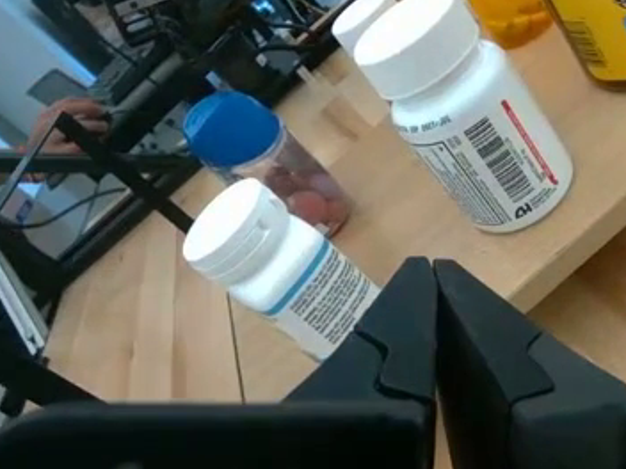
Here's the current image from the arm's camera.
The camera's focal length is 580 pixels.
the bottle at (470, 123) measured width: 0.047 m
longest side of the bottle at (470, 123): 0.101 m
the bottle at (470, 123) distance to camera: 0.211 m
